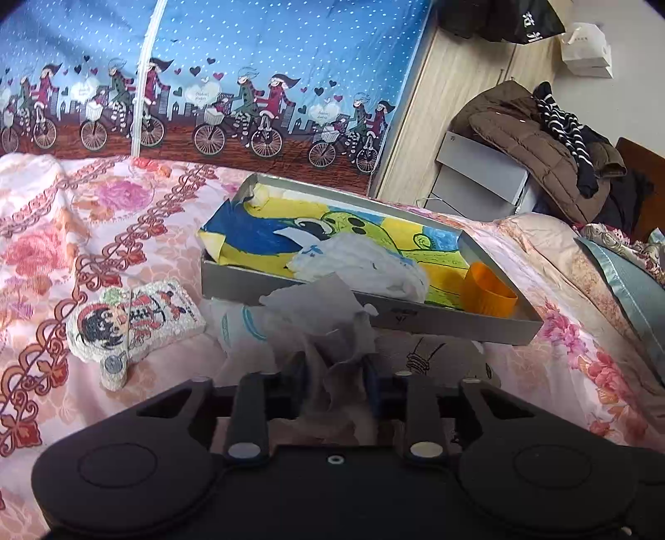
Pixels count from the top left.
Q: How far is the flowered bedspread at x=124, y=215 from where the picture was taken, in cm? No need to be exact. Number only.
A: 30
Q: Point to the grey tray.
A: x=457, y=328
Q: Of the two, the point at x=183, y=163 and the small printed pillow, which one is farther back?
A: point at x=183, y=163
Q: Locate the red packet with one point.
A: Not in this picture.
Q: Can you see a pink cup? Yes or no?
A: No.
